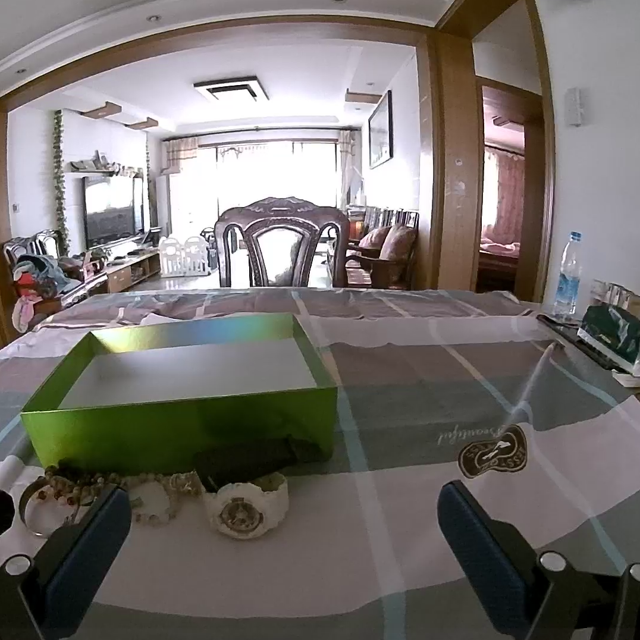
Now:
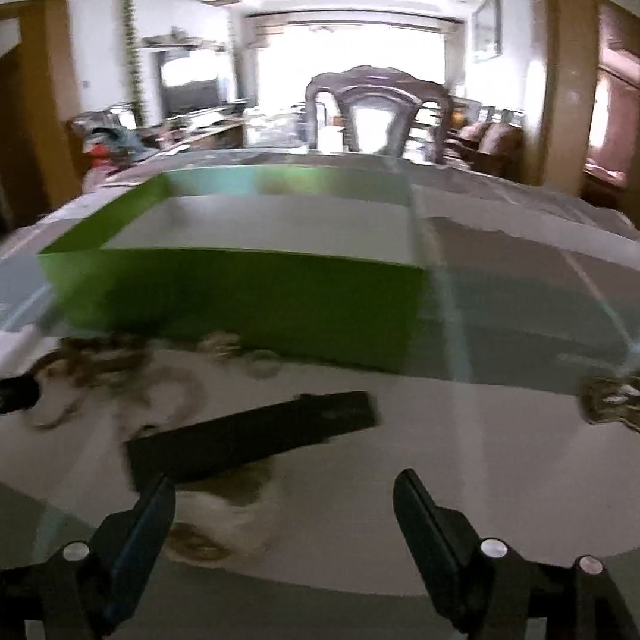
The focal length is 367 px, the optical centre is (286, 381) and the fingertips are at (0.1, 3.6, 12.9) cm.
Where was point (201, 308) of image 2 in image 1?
[156, 445]
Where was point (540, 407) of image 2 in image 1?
[425, 477]
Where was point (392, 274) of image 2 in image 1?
[302, 396]
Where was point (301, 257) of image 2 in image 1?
[227, 399]
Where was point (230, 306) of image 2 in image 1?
[179, 441]
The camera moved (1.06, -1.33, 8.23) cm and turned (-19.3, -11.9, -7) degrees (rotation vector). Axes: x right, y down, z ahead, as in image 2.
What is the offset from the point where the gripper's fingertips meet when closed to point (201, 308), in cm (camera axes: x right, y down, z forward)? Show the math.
In image 1: (156, 445)
Lens distortion: too large to triangulate
Depth by eye ≈ 23.2 cm
Right of the camera ≈ -5.5 cm
Down from the camera ≈ -4.7 cm
Offset = (right, down, depth) - fingertips = (-5.5, -4.7, 23.2) - (0.1, 3.6, 12.9) = (-5.6, -8.3, 10.3) cm
Would the fingertips close on that exact spot? no
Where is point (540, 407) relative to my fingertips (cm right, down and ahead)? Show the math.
In image 1: (425, 477)
Lens distortion: too large to triangulate
Depth by eye ≈ 20.3 cm
Right of the camera ≈ 17.1 cm
Down from the camera ≈ 1.8 cm
Offset = (right, down, depth) - fingertips = (17.1, 1.8, 20.3) - (0.1, 3.6, 12.9) = (17.0, -1.8, 7.4) cm
Would the fingertips close on that exact spot? no
